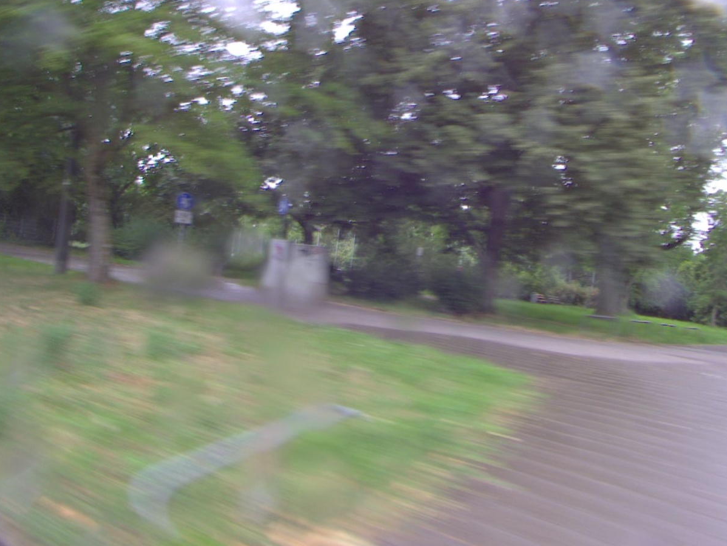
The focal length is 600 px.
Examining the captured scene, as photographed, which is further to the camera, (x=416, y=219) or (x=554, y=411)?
(x=416, y=219)

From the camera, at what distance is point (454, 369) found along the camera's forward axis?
733 centimetres

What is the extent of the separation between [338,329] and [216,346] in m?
3.26

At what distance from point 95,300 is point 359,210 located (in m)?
6.77

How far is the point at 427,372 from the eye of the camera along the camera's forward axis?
282 inches

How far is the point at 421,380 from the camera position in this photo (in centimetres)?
644

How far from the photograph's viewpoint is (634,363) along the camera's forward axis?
10428mm

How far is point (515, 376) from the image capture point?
23.0ft

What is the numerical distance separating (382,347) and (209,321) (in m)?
2.71

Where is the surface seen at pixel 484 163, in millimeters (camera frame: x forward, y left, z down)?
(12694, -2558, -2212)

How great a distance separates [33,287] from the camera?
34.9 ft

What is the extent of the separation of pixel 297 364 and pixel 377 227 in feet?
47.8

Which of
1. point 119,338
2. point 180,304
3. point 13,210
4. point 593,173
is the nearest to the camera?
point 119,338

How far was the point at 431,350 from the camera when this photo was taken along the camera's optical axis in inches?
332

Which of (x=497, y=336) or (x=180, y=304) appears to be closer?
(x=180, y=304)

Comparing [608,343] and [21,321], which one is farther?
[608,343]

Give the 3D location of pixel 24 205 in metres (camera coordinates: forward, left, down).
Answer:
(30.31, 16.99, -3.24)

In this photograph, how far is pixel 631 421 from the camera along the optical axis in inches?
232

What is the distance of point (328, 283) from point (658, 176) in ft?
33.0

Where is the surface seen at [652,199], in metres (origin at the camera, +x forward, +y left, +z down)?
(14.14, -6.84, -1.67)

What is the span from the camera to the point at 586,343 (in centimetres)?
1324

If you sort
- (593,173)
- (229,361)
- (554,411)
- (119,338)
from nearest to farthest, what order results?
(554,411) → (229,361) → (119,338) → (593,173)

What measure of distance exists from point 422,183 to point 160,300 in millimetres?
7097
